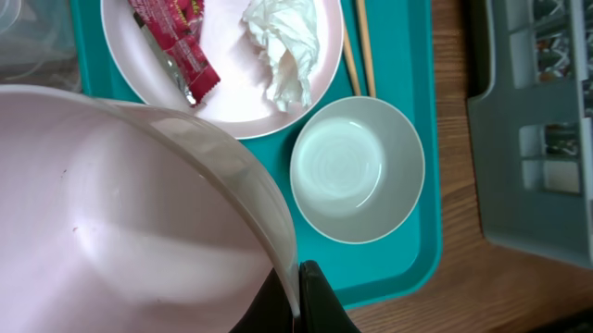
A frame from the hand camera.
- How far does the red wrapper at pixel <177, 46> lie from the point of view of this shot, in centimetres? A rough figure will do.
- 22 centimetres
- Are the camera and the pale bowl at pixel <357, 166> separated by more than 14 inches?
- nope
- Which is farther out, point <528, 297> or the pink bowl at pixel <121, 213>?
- point <528, 297>
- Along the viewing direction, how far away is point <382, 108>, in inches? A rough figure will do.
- 10 inches
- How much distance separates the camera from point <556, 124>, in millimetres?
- 251 millimetres
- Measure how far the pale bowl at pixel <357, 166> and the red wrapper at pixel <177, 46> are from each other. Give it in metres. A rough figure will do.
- 0.18 metres
